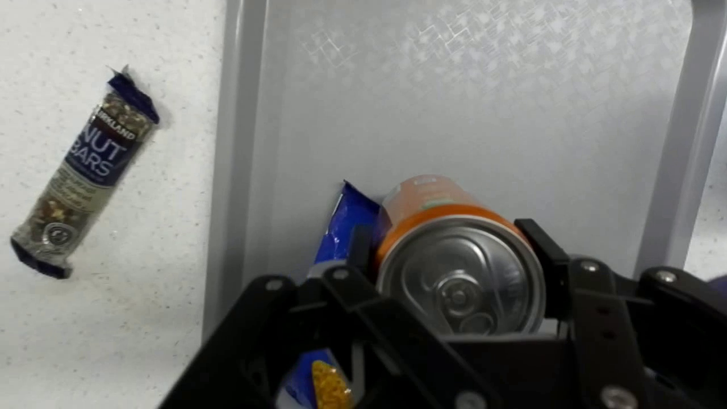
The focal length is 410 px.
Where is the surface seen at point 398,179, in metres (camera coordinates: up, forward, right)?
(0.014, 0.279, 0.021)

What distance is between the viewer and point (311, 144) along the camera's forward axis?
0.279 metres

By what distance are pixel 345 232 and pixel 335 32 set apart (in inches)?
5.07

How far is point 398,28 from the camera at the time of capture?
0.868ft

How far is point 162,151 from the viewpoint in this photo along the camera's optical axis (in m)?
0.288

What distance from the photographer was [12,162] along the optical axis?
296 millimetres

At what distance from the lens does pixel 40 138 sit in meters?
0.292

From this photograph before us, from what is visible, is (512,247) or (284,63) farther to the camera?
(284,63)

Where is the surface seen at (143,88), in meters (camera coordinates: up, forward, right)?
(0.076, 0.283, -0.152)

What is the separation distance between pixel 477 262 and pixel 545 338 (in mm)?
47

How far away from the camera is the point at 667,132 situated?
10.40 inches

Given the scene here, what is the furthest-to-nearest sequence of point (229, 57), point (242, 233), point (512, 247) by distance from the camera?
point (242, 233) → point (229, 57) → point (512, 247)

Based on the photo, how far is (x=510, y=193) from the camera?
276mm

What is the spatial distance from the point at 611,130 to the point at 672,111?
0.125 feet

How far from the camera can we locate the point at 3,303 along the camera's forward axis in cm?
31.2

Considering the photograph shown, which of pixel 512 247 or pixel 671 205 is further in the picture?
pixel 671 205

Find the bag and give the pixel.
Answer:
[346,228]
